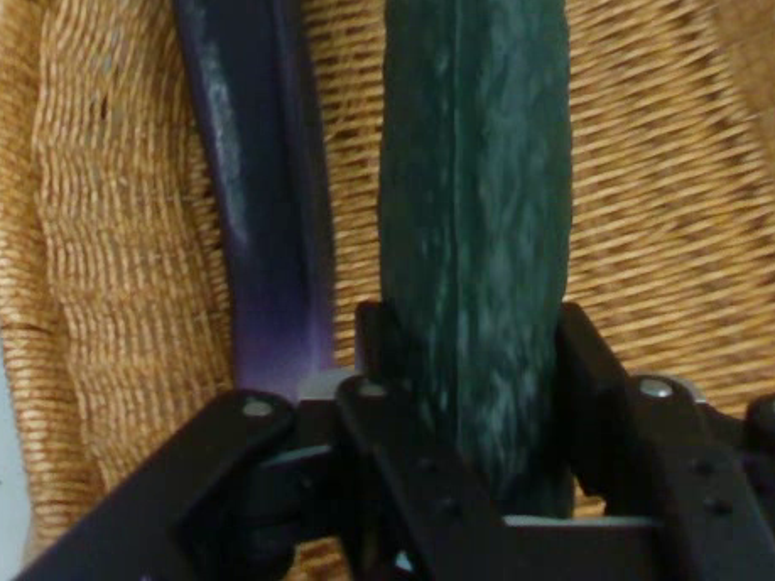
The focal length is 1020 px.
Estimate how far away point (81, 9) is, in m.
0.312
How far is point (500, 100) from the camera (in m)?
0.154
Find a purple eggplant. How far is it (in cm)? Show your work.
Pixel: (260, 193)
Opposite edges: (206, 151), (319, 132)
Size in the image = sqrt((319 - 206)**2 + (151 - 132)**2) = 115 px
Physical size ~ 3.5 cm
Distance from the camera = focal length * physical size / size in the image = 1020 * 3.5 / 115 = 31.0 cm
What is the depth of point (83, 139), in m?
0.315
